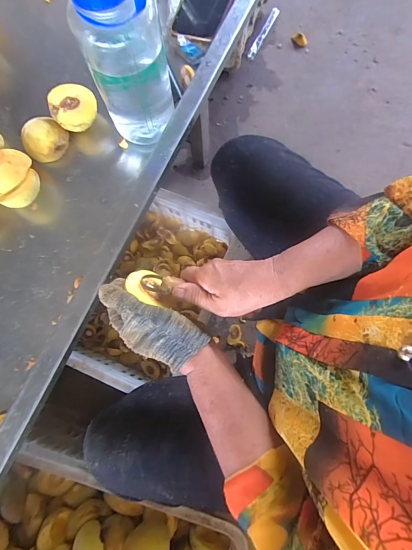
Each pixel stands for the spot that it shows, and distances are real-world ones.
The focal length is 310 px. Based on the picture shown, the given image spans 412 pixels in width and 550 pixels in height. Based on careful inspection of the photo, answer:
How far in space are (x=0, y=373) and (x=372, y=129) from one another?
3.440ft

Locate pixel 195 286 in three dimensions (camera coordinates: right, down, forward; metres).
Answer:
(-0.011, 0.012, 0.328)

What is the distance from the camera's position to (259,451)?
285 millimetres

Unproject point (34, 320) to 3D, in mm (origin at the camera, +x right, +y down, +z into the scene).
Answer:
(-233, 62, 421)

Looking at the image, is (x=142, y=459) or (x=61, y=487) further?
(x=61, y=487)

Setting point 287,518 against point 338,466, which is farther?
point 287,518

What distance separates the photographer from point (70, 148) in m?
0.48

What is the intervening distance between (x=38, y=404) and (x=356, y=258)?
0.38 metres

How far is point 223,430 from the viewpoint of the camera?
29.3cm

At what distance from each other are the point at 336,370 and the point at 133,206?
0.961ft

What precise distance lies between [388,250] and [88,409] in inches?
28.96

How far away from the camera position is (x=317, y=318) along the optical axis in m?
0.30

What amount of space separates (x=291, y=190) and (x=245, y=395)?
0.954 feet

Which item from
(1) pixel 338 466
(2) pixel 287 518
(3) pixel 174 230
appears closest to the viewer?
(1) pixel 338 466

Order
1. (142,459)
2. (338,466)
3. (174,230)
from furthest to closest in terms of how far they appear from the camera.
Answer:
(174,230) → (142,459) → (338,466)

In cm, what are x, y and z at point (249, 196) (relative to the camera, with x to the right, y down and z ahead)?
(6.5, -11.6, 46.0)

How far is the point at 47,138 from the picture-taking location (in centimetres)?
44.0

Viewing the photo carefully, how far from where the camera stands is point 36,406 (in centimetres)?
35.3

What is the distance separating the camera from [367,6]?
37.56 inches

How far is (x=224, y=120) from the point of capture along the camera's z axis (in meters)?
0.90

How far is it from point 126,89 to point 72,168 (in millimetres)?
144

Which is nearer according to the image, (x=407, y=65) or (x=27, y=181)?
(x=27, y=181)

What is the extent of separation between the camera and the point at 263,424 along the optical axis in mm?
309
